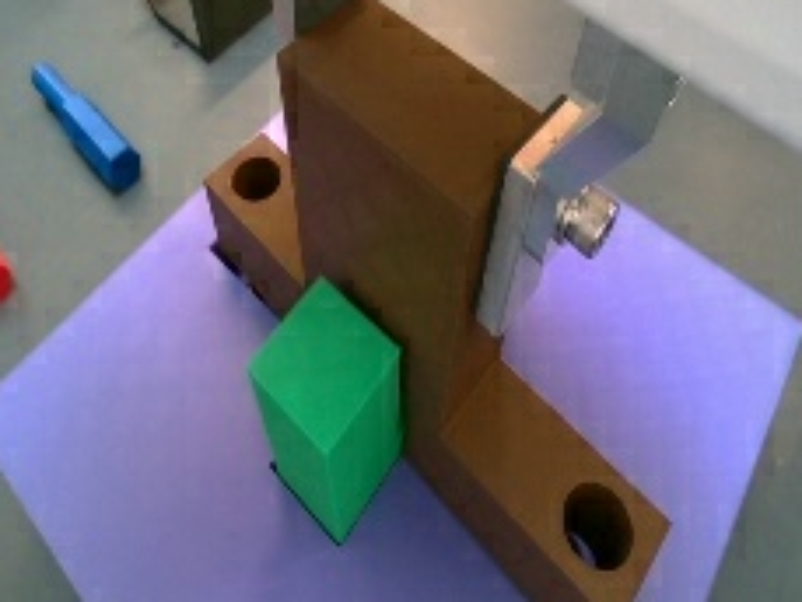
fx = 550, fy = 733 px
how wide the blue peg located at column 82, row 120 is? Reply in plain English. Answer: The breadth of the blue peg located at column 82, row 120 is about 1.0 in.
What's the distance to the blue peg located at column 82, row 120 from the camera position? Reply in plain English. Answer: The distance from the camera to the blue peg located at column 82, row 120 is 12.7 in.
